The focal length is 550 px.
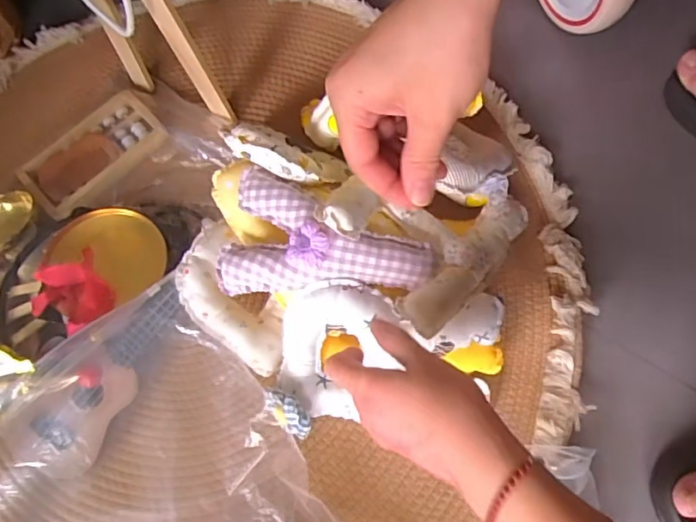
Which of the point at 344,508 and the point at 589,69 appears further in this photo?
the point at 589,69

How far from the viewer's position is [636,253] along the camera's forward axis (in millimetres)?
566

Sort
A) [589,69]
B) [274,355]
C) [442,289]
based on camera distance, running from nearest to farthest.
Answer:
[442,289] < [274,355] < [589,69]

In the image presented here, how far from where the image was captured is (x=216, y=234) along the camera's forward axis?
52.7cm

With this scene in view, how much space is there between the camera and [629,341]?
0.53m

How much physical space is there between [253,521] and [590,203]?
455 mm

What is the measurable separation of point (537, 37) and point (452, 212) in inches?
10.06

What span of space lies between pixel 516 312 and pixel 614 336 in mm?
96

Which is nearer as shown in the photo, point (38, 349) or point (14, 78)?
point (38, 349)

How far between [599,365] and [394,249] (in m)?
0.23

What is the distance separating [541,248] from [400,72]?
1.128ft

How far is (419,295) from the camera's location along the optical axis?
46.0cm

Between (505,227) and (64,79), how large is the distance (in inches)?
21.85

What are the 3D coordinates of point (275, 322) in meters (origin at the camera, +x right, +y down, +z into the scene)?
(-0.069, 0.058, 0.527)

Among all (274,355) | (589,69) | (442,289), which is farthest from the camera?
(589,69)

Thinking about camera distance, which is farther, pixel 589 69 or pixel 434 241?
pixel 589 69

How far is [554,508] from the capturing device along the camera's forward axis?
0.30 m

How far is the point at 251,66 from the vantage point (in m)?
0.68

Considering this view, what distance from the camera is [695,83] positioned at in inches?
23.10

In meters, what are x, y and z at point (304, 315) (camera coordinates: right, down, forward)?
(-0.038, 0.048, 0.489)

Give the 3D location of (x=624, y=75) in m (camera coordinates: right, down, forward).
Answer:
(0.327, -0.219, 0.657)

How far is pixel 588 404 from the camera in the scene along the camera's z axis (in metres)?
0.50

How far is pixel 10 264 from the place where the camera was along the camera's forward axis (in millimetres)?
562
